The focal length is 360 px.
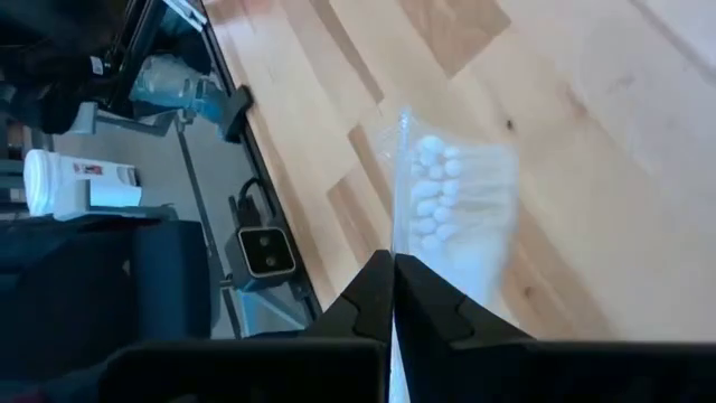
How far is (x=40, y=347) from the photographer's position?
105.2 cm

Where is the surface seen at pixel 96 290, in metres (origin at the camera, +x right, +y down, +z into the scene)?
(-0.873, 0.291, 1.200)

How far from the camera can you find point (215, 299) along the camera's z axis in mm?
1178

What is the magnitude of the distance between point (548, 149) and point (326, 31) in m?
0.205

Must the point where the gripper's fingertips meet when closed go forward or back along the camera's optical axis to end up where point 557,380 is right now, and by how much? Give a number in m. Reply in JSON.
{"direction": "back", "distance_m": 0.074}

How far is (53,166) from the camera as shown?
2.297 m

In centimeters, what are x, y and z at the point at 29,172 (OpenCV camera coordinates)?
(-202.7, -18.8, 221.6)

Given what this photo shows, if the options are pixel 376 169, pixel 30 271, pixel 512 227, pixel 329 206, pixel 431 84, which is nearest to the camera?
pixel 512 227

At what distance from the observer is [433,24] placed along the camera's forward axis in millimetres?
240

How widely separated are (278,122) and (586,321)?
0.285 metres

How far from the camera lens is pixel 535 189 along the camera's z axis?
0.649 ft

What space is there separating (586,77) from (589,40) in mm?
19

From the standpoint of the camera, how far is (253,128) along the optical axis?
1.210 ft

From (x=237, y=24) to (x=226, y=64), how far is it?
0.045 metres

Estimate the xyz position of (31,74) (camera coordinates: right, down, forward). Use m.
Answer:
(-0.466, -0.184, 0.513)

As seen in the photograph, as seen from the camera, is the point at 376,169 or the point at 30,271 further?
the point at 30,271

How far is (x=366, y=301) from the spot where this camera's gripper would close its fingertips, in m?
0.039

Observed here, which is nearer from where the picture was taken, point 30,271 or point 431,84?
point 431,84

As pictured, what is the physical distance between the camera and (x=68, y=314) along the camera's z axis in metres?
1.124

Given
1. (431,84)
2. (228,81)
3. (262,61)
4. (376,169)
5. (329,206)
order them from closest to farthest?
(431,84) → (376,169) → (329,206) → (262,61) → (228,81)

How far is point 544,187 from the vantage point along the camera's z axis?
19.5 centimetres

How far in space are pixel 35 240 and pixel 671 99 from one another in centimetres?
149.6

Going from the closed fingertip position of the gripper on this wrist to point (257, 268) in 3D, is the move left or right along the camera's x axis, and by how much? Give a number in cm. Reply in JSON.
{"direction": "left", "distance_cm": 8.9}

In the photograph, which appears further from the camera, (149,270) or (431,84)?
(149,270)

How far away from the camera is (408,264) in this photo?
3.67 inches

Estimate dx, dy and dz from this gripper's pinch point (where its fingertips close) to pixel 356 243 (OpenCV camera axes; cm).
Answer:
(-1.2, 1.2, 16.9)

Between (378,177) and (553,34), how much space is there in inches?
5.37
